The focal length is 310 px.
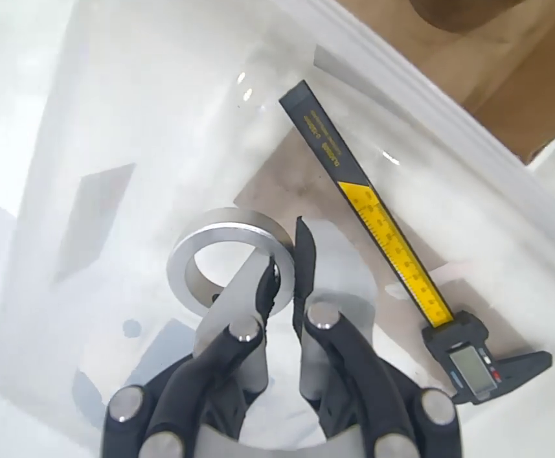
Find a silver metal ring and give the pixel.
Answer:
(181,273)

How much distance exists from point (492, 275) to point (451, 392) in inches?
3.76

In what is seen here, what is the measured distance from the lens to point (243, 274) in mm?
110

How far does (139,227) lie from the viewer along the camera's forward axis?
0.200 m

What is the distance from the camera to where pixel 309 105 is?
0.155 meters

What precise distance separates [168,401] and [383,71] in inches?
6.29

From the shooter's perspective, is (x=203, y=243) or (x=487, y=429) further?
(x=487, y=429)

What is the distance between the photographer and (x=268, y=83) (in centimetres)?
15.9

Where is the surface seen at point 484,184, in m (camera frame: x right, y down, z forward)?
(0.109, -0.023, 0.160)

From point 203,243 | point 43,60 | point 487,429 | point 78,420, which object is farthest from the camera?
point 78,420

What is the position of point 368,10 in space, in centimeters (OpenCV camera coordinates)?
(4.2, -9.9, 14.1)

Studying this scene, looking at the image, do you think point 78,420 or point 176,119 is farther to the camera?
point 78,420

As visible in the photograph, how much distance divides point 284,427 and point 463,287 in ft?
0.578

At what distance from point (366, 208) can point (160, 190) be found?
121 millimetres

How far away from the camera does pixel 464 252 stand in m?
0.173

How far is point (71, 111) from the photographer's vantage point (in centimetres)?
17.9

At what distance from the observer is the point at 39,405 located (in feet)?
0.950

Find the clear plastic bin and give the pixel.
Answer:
(390,67)

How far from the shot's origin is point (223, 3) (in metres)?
0.150
